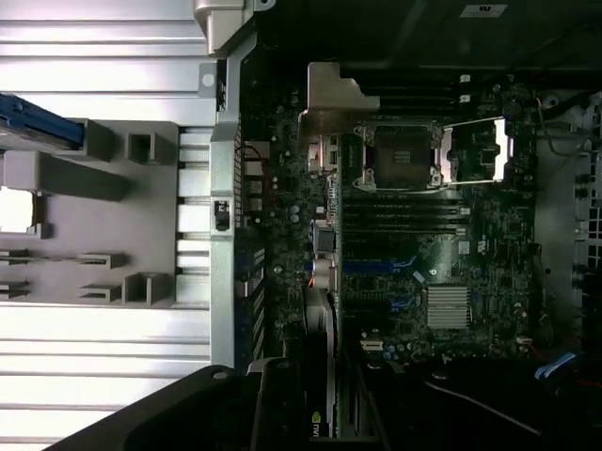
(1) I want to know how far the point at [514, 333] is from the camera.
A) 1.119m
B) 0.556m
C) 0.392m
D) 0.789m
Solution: C) 0.392m
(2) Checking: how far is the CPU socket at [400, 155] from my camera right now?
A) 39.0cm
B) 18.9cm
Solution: A) 39.0cm
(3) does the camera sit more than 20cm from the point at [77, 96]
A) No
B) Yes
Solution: B) Yes
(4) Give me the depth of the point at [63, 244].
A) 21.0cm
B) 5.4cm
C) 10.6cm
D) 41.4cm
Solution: D) 41.4cm
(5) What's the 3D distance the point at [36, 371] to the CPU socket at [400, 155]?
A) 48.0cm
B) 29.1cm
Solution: A) 48.0cm
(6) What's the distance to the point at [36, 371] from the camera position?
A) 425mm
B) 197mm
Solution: A) 425mm
